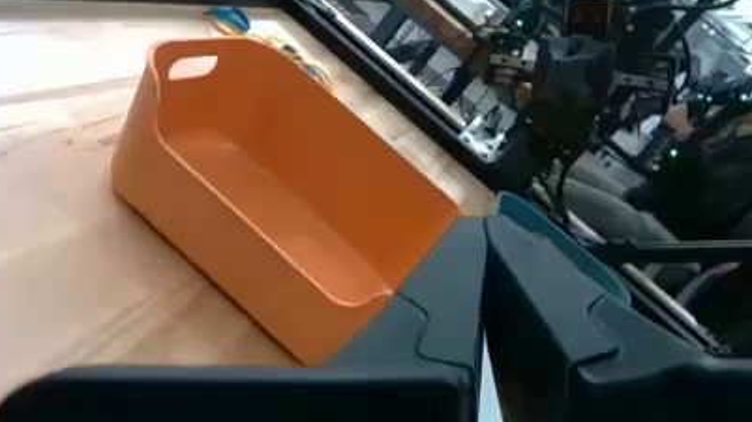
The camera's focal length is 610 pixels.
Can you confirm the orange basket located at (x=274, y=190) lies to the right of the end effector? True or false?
False
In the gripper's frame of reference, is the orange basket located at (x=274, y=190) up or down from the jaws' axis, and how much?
Shift 12.5 cm down.
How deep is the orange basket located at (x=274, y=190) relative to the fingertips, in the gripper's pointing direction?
Close to 29.6 cm.
